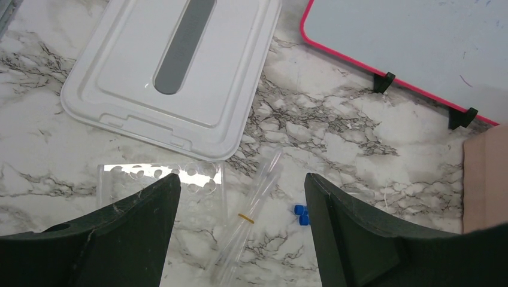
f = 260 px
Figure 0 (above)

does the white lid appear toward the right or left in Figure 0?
left
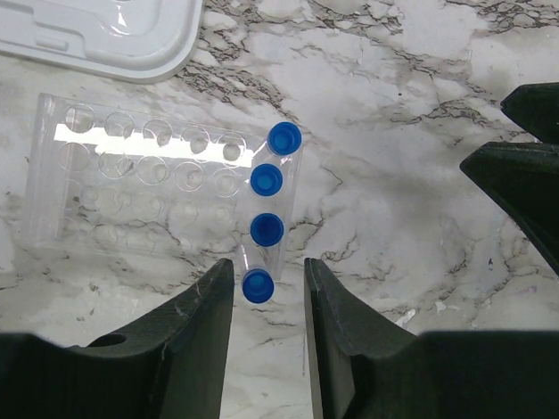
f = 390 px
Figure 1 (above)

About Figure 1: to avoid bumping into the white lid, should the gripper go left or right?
right
